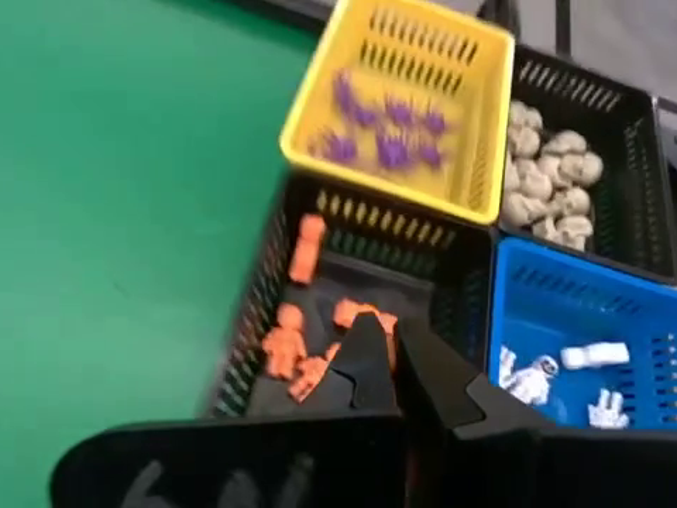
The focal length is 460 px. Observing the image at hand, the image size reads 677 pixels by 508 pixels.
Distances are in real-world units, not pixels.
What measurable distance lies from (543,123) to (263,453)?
0.35 meters

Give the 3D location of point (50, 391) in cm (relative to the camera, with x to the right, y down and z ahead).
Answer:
(-12.6, 6.0, 20.3)

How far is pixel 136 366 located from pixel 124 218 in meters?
0.08

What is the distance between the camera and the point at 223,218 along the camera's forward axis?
25.7 cm

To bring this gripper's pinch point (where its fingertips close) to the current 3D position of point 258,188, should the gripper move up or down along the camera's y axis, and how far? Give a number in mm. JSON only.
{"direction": "up", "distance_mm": 57}

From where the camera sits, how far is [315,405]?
63 millimetres

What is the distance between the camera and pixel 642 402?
0.23 m

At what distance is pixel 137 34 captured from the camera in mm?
309

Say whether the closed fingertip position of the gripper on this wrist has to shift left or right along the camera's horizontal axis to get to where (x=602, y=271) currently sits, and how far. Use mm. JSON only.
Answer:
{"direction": "right", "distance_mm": 116}

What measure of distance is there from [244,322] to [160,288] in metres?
0.07

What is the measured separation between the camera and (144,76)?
0.962 feet

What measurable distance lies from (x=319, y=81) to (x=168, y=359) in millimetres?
164

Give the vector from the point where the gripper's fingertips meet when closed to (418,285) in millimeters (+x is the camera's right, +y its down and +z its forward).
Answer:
(31, -1, 152)

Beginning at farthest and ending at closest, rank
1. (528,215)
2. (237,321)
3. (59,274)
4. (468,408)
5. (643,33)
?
1. (643,33)
2. (528,215)
3. (59,274)
4. (237,321)
5. (468,408)

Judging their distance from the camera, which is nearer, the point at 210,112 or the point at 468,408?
the point at 468,408

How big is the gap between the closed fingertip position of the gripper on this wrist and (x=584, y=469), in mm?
74

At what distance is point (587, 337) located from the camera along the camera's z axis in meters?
0.26

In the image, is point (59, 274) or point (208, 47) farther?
point (208, 47)

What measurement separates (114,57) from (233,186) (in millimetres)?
123

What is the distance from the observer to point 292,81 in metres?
0.32

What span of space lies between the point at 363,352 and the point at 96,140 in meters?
0.25

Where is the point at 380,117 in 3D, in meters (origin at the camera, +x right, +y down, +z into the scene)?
(0.028, -0.091, 0.305)

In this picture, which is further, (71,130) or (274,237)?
(71,130)

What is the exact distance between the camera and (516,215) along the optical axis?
0.28m

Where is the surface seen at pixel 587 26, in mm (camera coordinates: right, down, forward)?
(1125, -1030, 2001)

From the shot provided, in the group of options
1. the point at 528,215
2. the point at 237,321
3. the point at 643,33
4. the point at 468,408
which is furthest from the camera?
the point at 643,33

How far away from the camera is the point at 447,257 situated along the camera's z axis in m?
0.24
